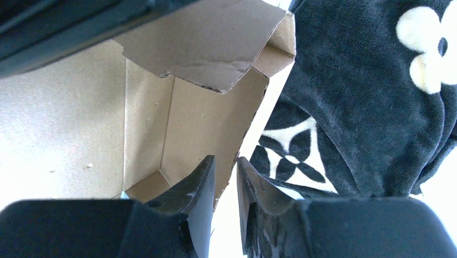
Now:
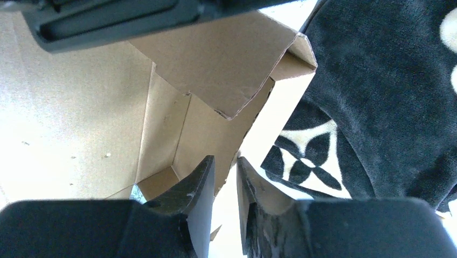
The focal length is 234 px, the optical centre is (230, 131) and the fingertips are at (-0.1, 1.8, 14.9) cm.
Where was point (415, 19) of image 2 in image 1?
[375, 22]
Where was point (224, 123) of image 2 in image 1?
[216, 123]
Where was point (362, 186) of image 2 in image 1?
[344, 177]
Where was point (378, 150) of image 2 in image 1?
[354, 142]
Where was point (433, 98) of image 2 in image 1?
[397, 90]
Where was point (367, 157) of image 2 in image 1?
[345, 149]
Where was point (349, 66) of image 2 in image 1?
[322, 66]
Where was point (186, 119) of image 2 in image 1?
[169, 120]
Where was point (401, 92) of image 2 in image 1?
[369, 87]
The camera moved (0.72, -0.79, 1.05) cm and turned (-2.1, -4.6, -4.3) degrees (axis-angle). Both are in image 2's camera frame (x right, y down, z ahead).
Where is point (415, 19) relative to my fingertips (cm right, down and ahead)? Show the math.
In image 1: (375, 22)
Lens distortion: small
Corrected for the turn = (375, 22) rotated by (2.1, 4.6, 4.3) degrees = (414, 18)
Shift in x = 414 - 415 = -1 px, too small to triangulate
Depth ≈ 24.5 cm
Right of the camera ≈ 19.7 cm
Down from the camera ≈ -12.0 cm
Offset = (right, down, depth) - fingertips = (19.7, -12.0, 24.5) - (-0.1, 1.8, 14.9) = (19.8, -13.8, 9.6) cm
Is that point where the fingertips would close? no
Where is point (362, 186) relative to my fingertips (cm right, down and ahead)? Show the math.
In image 1: (344, 177)
Lens distortion: small
Corrected for the turn = (344, 177) rotated by (2.1, 4.6, 4.3) degrees = (364, 179)
Shift in y = 179 - 186 = -7 px, too small to triangulate
Depth ≈ 31.6 cm
Right of the camera ≈ 18.0 cm
Down from the camera ≈ 7.5 cm
Offset = (right, down, depth) - fingertips = (18.0, 7.5, 31.6) - (-0.1, 1.8, 14.9) = (18.1, 5.7, 16.7) cm
Is that point where the fingertips would close? no
